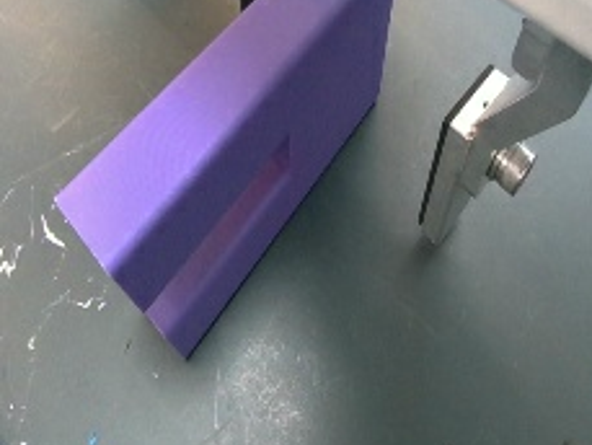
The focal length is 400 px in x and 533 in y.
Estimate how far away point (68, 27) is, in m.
0.175
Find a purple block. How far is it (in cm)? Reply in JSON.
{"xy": [192, 195], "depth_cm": 8.7}
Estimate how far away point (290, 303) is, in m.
0.128
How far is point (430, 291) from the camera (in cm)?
13.0
